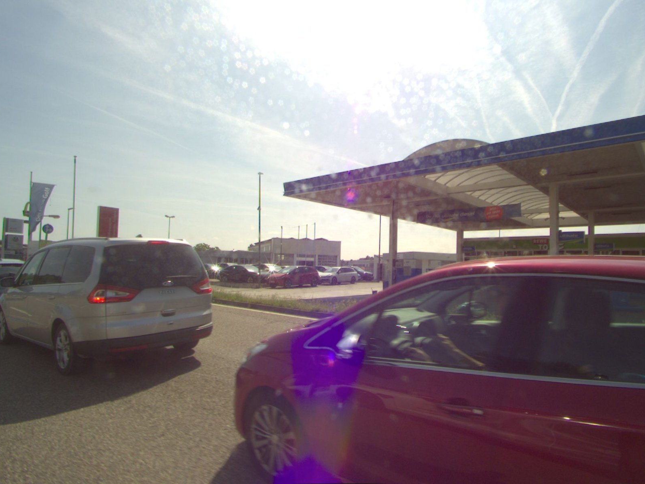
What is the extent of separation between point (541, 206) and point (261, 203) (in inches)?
799

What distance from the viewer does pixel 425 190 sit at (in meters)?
19.0

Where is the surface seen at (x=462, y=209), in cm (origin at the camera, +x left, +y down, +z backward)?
(-706, -155, -1963)

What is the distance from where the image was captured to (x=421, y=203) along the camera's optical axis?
74.1 ft

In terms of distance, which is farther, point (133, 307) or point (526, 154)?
point (526, 154)

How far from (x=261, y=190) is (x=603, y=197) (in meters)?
21.3

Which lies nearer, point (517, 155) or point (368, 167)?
point (517, 155)

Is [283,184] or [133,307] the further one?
[283,184]

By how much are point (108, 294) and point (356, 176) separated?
46.4ft

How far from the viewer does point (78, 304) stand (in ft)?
16.2

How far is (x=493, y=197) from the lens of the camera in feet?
77.8

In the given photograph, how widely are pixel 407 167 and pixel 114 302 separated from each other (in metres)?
13.2

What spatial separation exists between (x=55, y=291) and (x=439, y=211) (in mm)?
18116

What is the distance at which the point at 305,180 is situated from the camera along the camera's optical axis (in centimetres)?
2004

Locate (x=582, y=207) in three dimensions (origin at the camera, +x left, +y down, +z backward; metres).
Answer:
(-14.78, -1.87, -21.95)

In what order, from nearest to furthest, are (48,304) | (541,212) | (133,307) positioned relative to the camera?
1. (133,307)
2. (48,304)
3. (541,212)

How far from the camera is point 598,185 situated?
16636mm

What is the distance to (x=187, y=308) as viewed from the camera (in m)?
5.39

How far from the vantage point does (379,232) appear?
43164mm

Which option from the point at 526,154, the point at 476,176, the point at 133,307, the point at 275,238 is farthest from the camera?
the point at 275,238

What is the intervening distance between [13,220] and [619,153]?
42908 mm

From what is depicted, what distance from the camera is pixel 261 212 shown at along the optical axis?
29.8 m

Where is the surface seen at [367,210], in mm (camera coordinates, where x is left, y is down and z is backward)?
(-2936, -1998, -25838)
